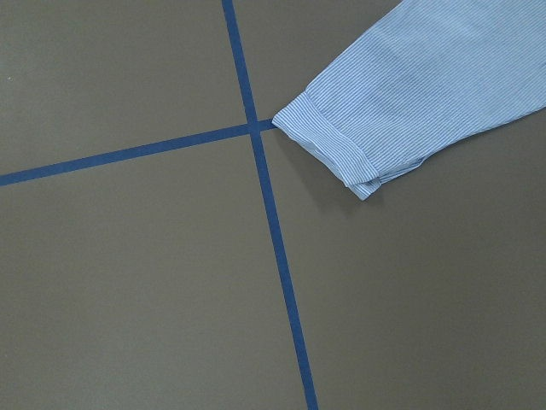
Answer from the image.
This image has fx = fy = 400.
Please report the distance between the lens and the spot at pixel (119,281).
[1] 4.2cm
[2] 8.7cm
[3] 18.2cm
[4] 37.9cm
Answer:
[4]
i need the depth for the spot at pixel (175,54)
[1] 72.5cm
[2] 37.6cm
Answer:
[2]
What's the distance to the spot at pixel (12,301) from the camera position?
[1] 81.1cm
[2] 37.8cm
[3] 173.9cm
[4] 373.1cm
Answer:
[2]
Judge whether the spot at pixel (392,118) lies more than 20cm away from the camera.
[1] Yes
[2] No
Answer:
[1]
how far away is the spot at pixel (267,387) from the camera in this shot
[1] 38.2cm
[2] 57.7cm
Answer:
[1]
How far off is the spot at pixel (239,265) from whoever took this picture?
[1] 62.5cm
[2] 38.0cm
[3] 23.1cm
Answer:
[2]
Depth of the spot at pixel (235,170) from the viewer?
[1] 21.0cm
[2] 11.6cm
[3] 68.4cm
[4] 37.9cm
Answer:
[4]
